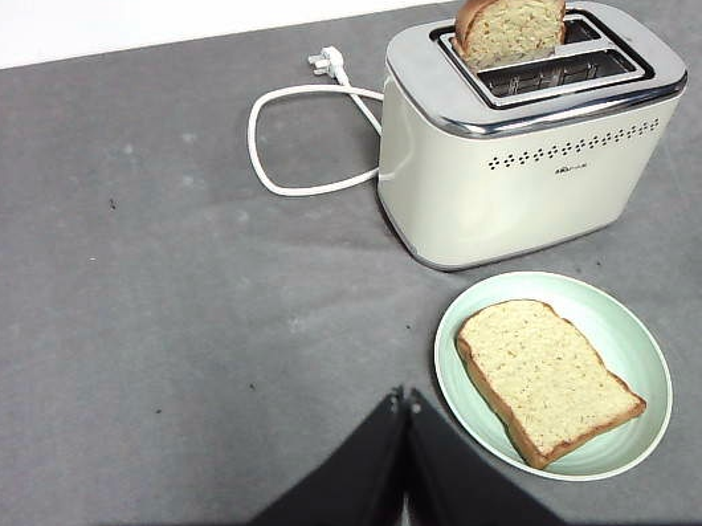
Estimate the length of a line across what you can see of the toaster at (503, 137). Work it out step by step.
Physical size ≈ 25.7 cm
Edges: (380, 155), (671, 113)
Size in pixels = √((671 - 380)² + (155 - 113)²) = 294 px
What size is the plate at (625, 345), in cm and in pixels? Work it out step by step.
Physical size ≈ 19.5 cm
Edges: (442, 320), (664, 432)
Size in pixels = √((664 - 442)² + (432 - 320)²) = 249 px
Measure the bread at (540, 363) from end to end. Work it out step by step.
Physical size ≈ 13.7 cm
Edges: (500, 303), (590, 439)
Size in pixels = √((590 - 500)² + (439 - 303)²) = 163 px
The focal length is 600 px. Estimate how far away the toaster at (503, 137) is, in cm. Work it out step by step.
Distance from the camera = focal length · physical size / size in pixels = 600 · 25.7 / 294 = 52.4 cm
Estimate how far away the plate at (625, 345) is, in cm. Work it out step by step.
Distance from the camera = focal length · physical size / size in pixels = 600 · 19.5 / 249 = 47.0 cm
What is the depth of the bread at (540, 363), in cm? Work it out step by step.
Distance from the camera = focal length · physical size / size in pixels = 600 · 13.7 / 163 = 50.4 cm
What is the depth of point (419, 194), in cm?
52.3
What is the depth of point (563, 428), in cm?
46.1
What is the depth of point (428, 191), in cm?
51.0
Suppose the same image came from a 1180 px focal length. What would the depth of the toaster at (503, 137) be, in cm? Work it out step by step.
Distance from the camera = focal length · physical size / size in pixels = 1180 · 25.7 / 294 = 103.1 cm
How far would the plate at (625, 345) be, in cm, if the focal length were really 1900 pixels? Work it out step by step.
Distance from the camera = focal length · physical size / size in pixels = 1900 · 19.5 / 249 = 148.8 cm
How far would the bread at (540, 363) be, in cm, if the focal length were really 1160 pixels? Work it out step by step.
Distance from the camera = focal length · physical size / size in pixels = 1160 · 13.7 / 163 = 97.5 cm
